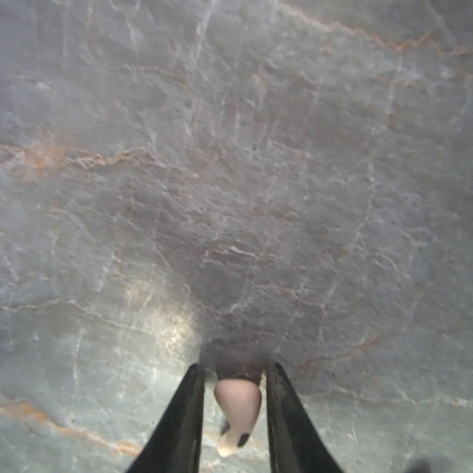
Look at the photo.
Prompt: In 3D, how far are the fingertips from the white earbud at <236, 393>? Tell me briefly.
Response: Distance from the claw tips to the white earbud at <236, 393> is estimated at 4 mm.

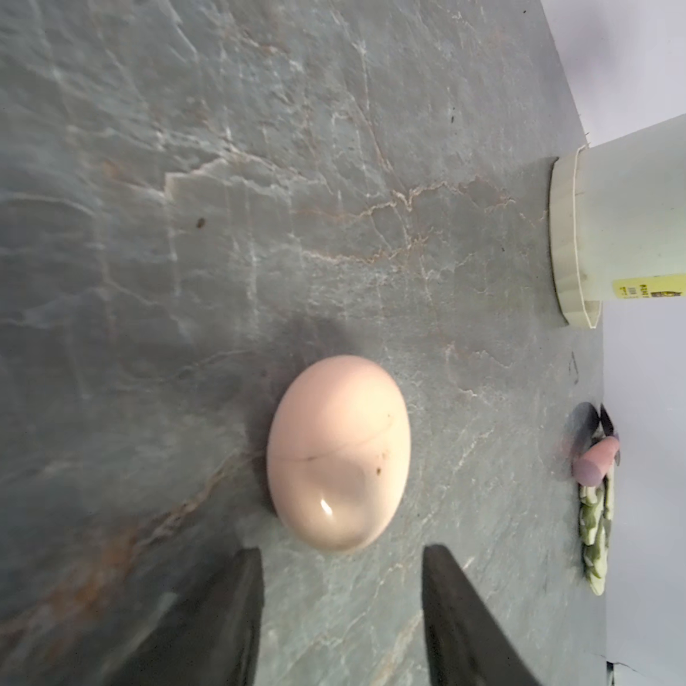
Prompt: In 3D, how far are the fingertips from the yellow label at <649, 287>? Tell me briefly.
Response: Distance from the claw tips to the yellow label at <649, 287> is estimated at 377 mm.

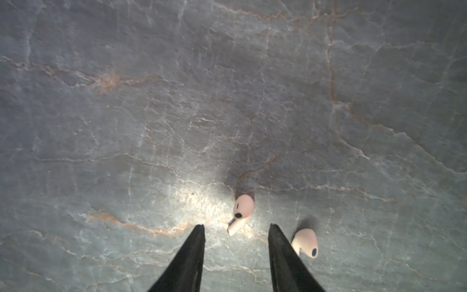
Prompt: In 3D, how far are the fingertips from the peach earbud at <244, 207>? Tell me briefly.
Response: Distance from the claw tips to the peach earbud at <244, 207> is estimated at 23 mm.

